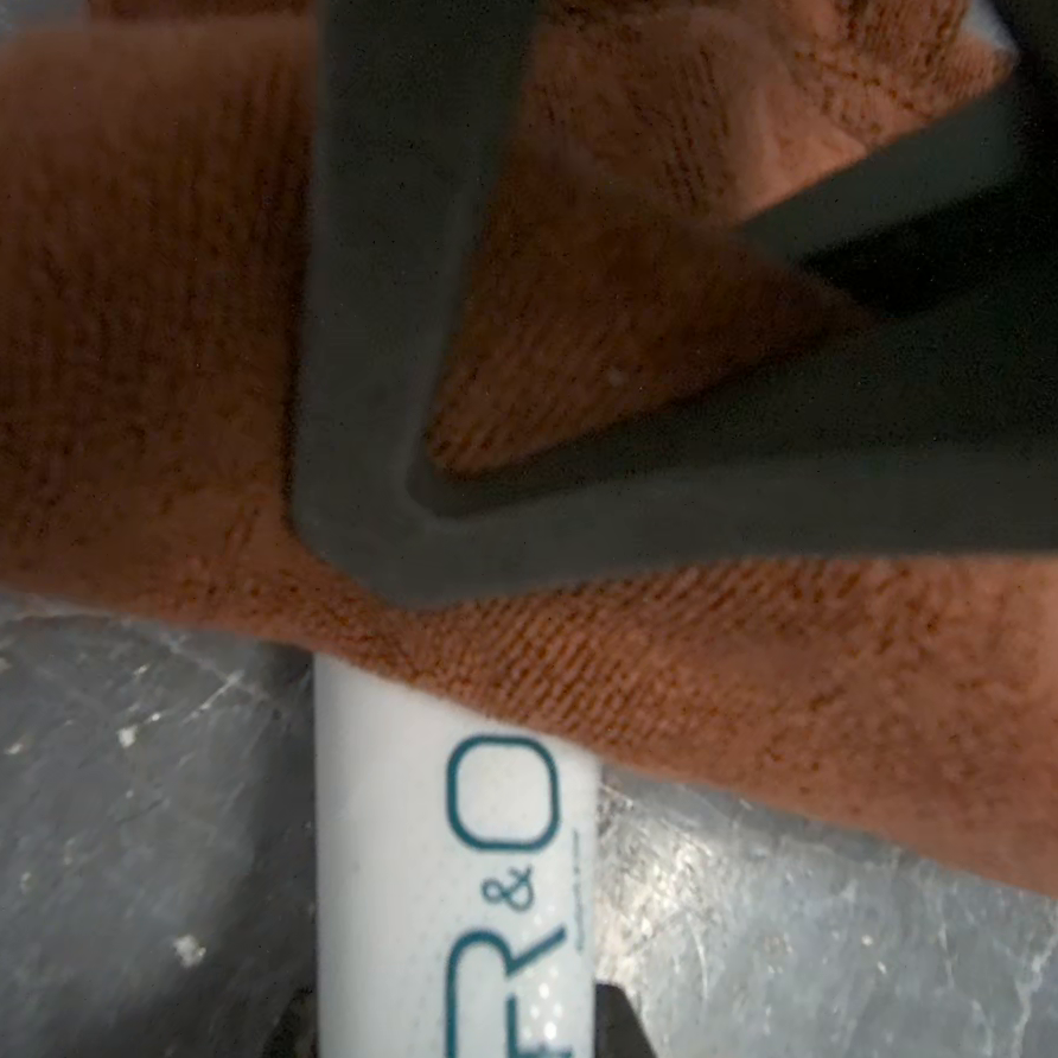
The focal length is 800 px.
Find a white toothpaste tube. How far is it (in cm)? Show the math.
Location: (452, 848)
Edges: (317, 993), (594, 993)
Span in pixels = 594 − 317 = 277 px
Physical span ≈ 2.8 cm
Depth = focal length × physical span ÷ span in pixels = 800 × 2.8 ÷ 277 = 8.1 cm
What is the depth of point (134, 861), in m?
0.098
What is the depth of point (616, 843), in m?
0.115
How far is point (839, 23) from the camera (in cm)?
13.1
